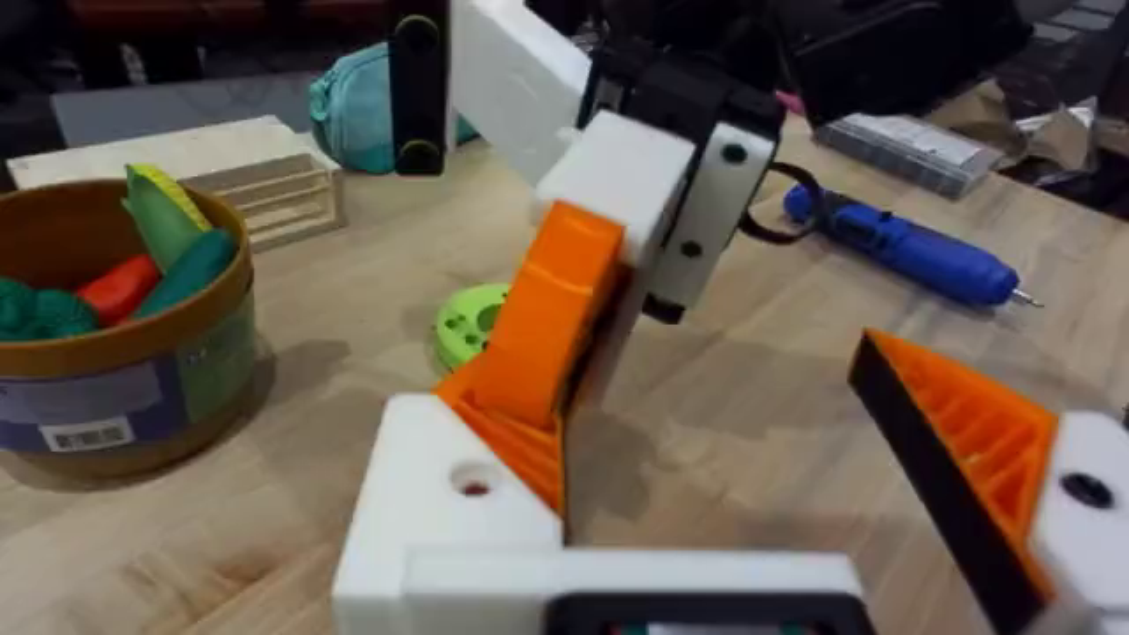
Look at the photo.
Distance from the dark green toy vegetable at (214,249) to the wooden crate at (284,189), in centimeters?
approx 19.8 cm
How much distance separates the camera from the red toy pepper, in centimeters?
I'd say 32.8 cm.
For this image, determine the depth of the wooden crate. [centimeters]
Its depth is about 48.7 cm.
